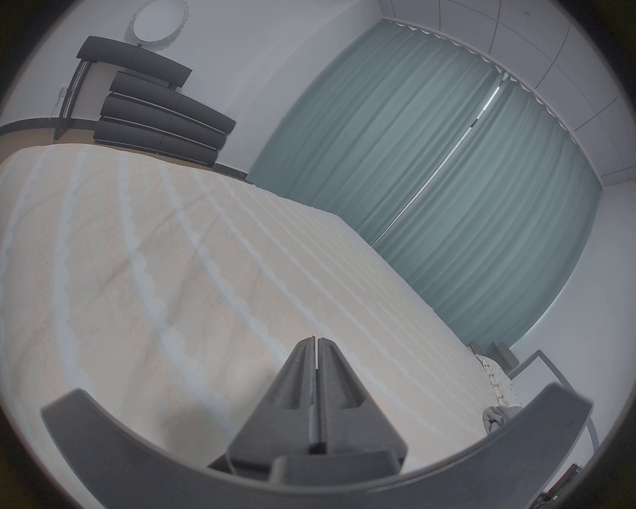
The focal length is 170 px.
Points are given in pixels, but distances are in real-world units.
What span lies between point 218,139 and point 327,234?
1.628 m

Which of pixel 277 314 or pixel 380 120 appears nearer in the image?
pixel 277 314

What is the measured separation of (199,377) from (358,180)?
1.559 metres

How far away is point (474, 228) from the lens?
1.033 m

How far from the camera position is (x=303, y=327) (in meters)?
0.193

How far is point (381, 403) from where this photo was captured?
0.525ft

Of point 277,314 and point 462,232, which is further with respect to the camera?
point 462,232

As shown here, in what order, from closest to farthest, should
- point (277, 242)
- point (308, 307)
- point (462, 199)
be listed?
point (308, 307)
point (277, 242)
point (462, 199)

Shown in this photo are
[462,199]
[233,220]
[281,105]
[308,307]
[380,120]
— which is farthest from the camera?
[281,105]

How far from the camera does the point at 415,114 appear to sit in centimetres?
109.3

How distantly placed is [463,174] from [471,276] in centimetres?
80.8

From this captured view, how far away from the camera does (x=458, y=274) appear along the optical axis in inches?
44.25

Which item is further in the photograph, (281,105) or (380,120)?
(281,105)

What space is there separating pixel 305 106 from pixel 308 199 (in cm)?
109.3

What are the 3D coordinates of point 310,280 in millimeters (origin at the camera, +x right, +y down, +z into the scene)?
(-11, 45, 288)

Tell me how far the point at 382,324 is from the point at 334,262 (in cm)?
18.3

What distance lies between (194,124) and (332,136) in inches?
50.04

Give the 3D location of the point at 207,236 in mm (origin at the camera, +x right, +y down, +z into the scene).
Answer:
(-144, -24, 200)

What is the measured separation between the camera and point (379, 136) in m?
1.261

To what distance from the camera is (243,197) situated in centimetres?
37.6

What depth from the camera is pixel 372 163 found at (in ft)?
4.338

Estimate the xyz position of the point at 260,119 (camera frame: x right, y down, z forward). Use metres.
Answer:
(-0.592, -1.416, 1.460)

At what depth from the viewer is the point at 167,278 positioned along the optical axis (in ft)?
0.403
